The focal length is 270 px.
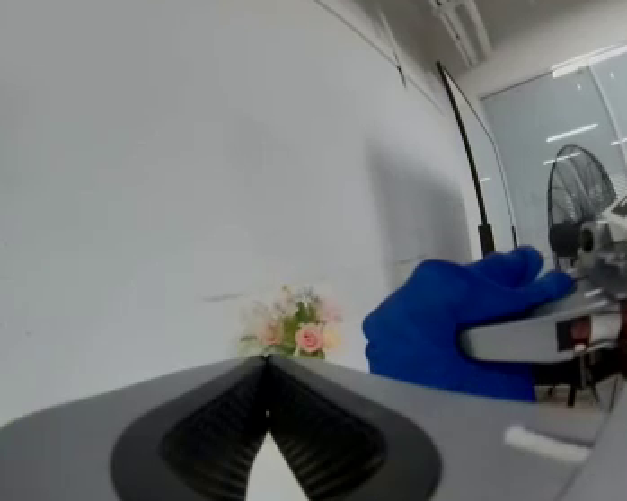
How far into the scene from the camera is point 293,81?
68.7 cm

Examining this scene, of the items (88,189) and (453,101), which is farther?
(453,101)

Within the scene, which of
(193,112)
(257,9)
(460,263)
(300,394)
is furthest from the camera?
(460,263)

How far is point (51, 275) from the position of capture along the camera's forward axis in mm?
255

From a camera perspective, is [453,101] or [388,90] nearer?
[453,101]

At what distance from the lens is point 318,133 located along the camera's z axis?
0.726 meters

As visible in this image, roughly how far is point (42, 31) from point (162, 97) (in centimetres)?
26.3

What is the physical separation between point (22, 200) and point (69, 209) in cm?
6.9

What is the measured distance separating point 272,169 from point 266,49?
0.381 meters

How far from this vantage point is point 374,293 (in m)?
0.818

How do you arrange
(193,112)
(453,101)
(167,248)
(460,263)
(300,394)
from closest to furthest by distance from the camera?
(300,394)
(167,248)
(193,112)
(453,101)
(460,263)

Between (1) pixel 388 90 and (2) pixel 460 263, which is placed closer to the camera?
(1) pixel 388 90

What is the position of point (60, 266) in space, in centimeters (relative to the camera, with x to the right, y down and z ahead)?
(-33.5, 3.0, 26.5)

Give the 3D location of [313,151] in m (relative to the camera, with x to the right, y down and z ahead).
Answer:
(0.006, -0.263, 0.697)

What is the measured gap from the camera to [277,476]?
15.31 inches

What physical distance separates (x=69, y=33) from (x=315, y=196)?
638 millimetres

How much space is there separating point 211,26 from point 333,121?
0.448m

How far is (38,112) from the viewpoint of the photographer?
24.0cm

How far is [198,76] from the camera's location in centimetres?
46.0

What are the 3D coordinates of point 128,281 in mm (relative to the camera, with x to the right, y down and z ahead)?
(-267, 50, 336)

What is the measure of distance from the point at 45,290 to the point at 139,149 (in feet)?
0.861

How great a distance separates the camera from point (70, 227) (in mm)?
280

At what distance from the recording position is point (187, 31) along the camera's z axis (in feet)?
1.470
